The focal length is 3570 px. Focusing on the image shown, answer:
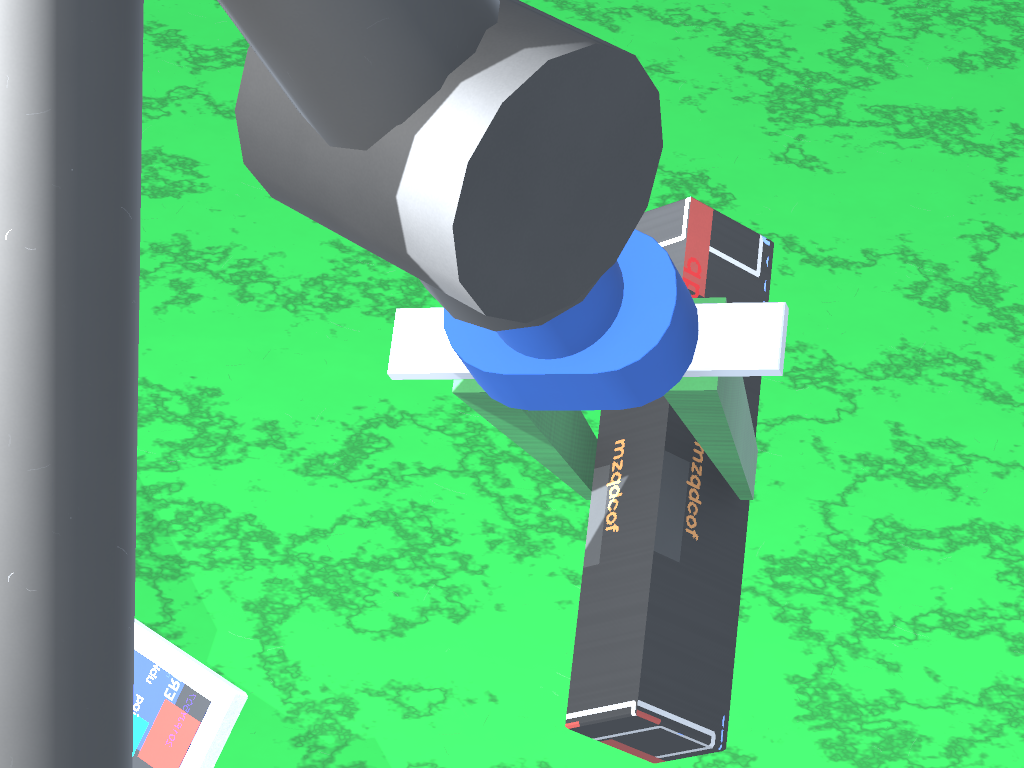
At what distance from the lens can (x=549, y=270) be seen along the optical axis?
1006mm

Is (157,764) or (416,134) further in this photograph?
(157,764)

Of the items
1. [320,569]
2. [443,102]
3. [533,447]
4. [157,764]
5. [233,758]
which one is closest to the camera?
[443,102]

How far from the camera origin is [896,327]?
3575 mm

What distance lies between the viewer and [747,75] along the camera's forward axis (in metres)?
4.087

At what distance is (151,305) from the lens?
11.458 feet

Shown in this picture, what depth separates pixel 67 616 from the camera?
39.64 inches

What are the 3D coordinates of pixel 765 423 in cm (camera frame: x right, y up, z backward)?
(24.1, -3.7, -338.4)

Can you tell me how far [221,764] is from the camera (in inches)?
111.60

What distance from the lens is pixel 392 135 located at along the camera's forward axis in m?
0.979

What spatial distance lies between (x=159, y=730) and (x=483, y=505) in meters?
1.802

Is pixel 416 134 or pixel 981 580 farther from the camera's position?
pixel 981 580

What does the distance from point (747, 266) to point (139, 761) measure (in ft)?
1.091

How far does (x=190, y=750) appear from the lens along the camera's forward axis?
140.4cm

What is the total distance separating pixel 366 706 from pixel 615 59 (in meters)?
1.970

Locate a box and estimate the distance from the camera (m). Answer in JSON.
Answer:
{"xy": [666, 538], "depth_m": 1.217}

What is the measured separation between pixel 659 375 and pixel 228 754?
1774mm

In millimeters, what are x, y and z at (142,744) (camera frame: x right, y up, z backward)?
(-147, -143, -1417)
